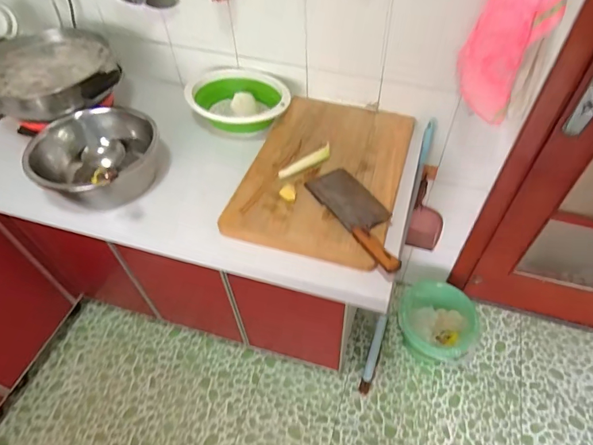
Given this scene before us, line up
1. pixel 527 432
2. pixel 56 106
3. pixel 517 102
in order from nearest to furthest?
pixel 517 102 < pixel 56 106 < pixel 527 432

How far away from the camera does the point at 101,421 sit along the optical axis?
126.3 cm

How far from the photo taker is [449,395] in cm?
128.5

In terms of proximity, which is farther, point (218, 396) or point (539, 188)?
point (218, 396)

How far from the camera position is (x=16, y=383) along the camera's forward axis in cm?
128.9

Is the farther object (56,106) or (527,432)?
(527,432)

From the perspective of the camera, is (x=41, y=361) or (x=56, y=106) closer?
(x=56, y=106)

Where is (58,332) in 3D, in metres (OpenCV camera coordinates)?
(-0.804, 0.372, 1.418)

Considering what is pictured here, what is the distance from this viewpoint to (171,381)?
133.8cm

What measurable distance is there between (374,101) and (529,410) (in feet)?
3.561

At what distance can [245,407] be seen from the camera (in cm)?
128.7

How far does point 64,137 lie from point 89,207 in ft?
0.565

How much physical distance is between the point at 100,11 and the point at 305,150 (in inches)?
25.58

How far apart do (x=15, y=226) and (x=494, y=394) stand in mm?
1541

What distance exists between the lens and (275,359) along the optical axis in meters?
1.377

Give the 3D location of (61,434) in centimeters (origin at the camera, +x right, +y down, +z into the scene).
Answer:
(-70.3, 63.8, 125.2)

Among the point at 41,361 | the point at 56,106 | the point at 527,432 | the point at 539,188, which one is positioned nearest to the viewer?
the point at 56,106

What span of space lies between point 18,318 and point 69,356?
0.207 meters

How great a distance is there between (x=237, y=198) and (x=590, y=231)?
0.969 m

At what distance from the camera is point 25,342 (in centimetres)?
131.6

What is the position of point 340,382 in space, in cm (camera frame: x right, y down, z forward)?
(14.9, 53.3, 132.8)

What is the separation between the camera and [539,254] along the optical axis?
1187mm

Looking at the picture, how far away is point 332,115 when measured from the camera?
1.019 metres
